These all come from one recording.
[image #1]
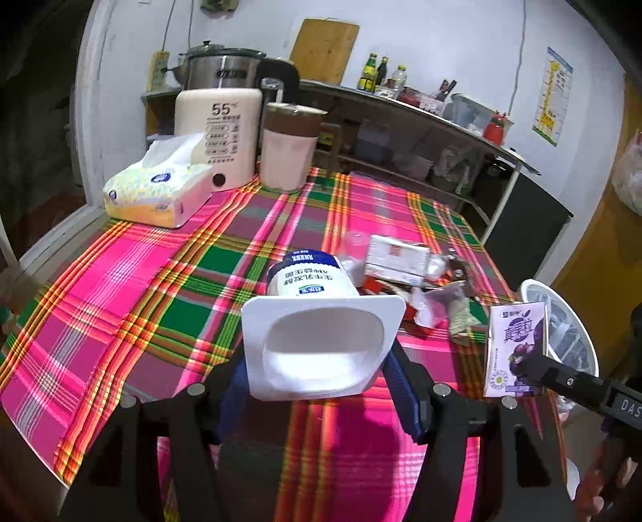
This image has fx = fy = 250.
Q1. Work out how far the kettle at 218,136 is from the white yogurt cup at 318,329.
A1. about 316 mm

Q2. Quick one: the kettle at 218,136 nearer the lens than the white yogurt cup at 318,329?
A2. no

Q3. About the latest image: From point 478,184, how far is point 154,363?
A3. about 1465 mm

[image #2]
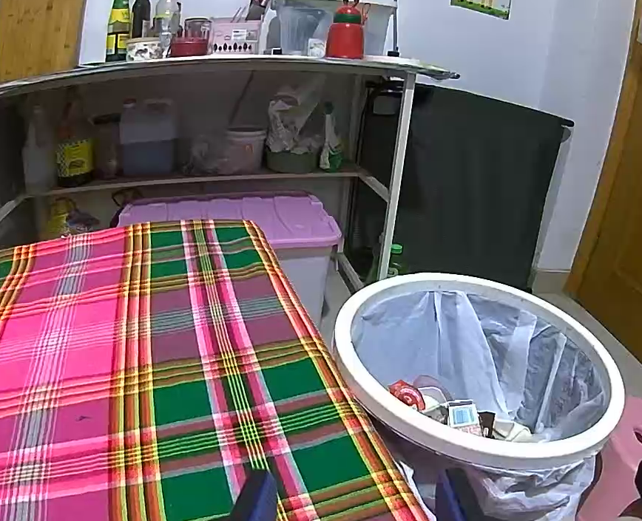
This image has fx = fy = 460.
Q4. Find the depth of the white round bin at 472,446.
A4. about 237 mm

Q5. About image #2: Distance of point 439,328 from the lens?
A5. about 444 mm

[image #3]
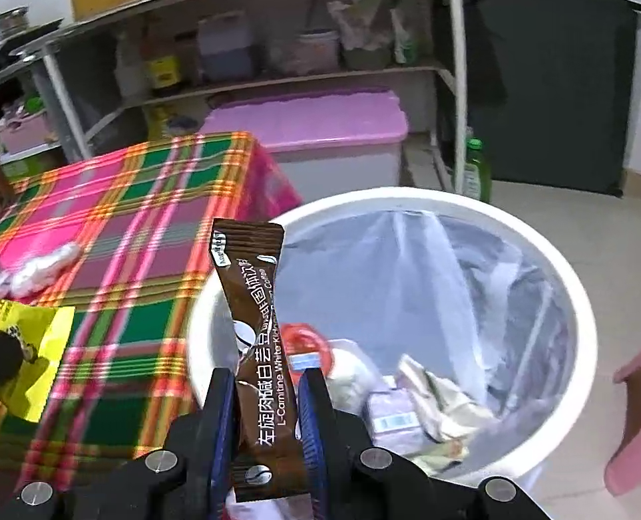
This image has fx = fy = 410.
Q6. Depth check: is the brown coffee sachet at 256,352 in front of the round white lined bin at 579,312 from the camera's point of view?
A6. yes

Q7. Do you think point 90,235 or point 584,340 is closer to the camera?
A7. point 584,340

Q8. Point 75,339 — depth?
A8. about 244 mm

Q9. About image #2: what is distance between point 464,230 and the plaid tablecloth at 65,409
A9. about 1377 mm

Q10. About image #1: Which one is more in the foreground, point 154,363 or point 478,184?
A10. point 154,363

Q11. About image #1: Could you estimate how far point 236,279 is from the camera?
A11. about 213 mm

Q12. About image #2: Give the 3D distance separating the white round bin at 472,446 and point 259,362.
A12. about 156 mm

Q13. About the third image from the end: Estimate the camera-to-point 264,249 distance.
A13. about 252 mm

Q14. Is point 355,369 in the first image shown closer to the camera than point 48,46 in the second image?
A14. yes

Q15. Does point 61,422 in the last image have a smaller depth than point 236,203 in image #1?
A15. yes

